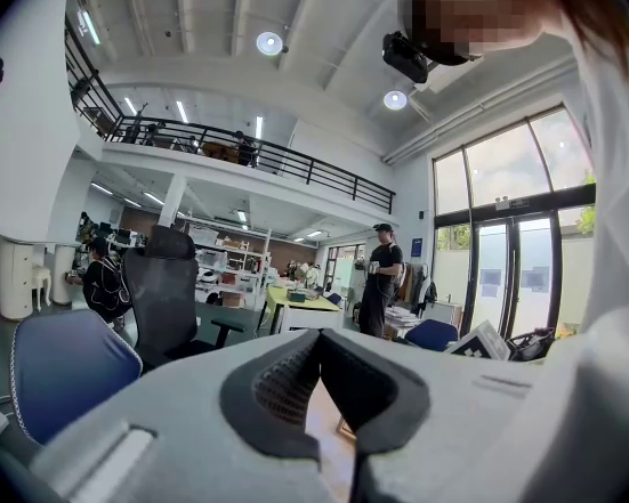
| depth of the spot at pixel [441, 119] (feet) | 9.8 |
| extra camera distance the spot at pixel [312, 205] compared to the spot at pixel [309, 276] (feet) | 6.6 |
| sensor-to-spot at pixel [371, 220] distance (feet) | 13.8 |
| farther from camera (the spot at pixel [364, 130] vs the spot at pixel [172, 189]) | spot at pixel [364, 130] |
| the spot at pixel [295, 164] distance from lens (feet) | 13.3 |
